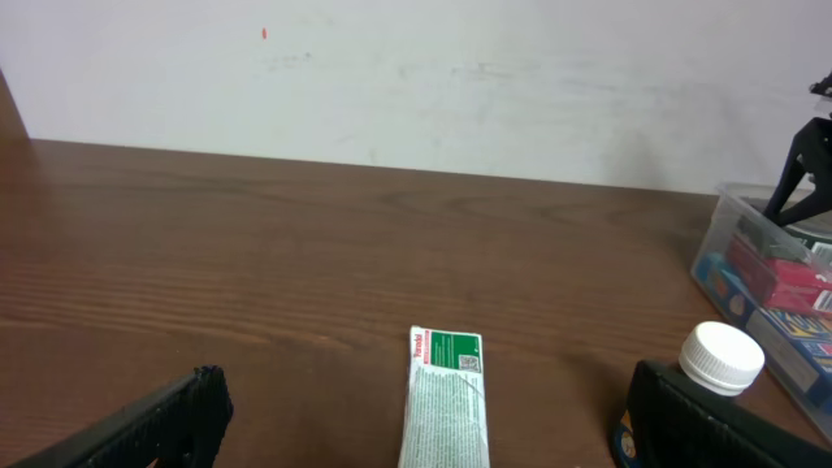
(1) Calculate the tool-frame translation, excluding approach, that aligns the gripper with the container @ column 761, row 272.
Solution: Move 28.3cm right and 10.8cm down.
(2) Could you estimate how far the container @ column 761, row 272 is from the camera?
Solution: 34.7cm, roughly.
